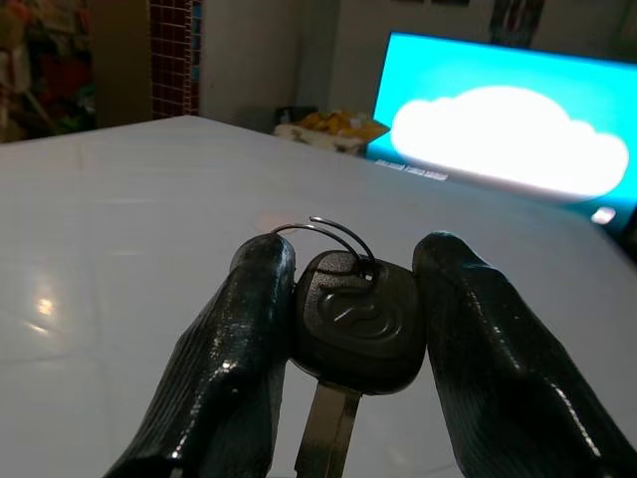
the point at x=459, y=291 range from camera	75 mm
camera-to-point at x=403, y=280 distance	94 mm
3D dist the black-headed key located at x=352, y=321 to the point at x=403, y=280	17 mm
estimated depth of the black-headed key located at x=352, y=321	85 mm
measured depth of the point at x=291, y=357	85 mm
the point at x=24, y=363 distance from viewpoint	200 mm
